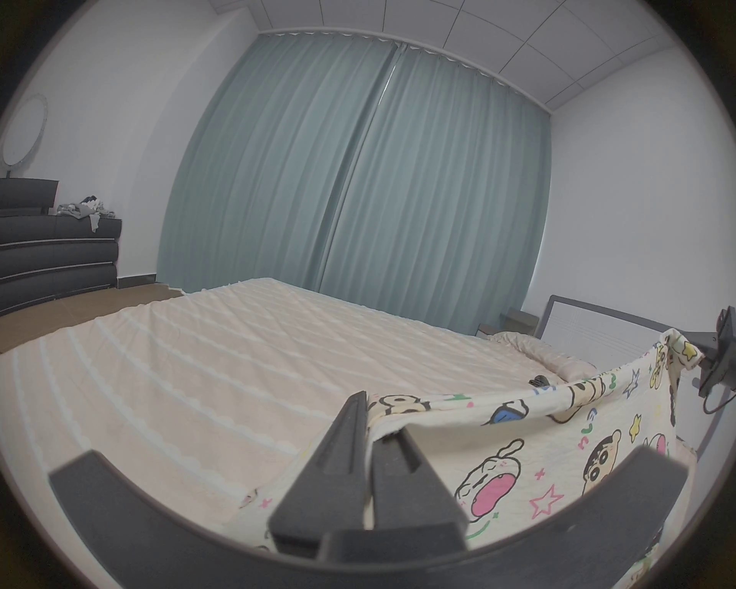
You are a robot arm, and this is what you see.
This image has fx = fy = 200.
[INFO] the point at [472, 123] distance to camera: 121 cm
[INFO] 3D distance between the point at [546, 302] and the point at [377, 137]: 182 cm
[INFO] measured distance the point at [446, 169] to the point at [397, 228]: 61 cm
[INFO] lens-to-point at [377, 137] distance: 122 cm
